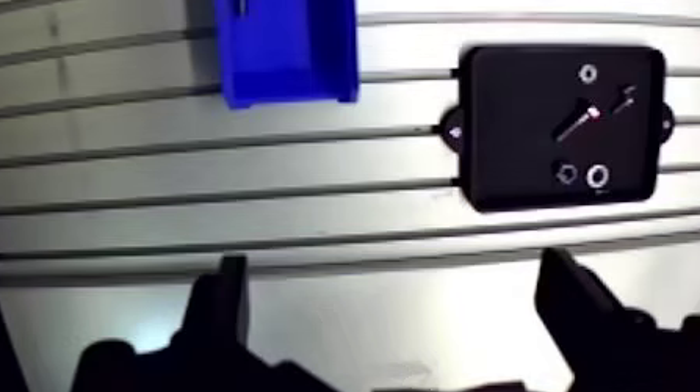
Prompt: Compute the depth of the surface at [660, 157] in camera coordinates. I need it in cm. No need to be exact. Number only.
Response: 56

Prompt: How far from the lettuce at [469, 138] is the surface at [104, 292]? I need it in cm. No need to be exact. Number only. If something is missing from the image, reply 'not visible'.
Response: not visible

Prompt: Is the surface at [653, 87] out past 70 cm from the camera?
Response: No

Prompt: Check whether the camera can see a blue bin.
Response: Yes

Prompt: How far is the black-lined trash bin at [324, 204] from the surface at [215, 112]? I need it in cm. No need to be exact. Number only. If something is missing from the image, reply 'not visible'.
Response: not visible

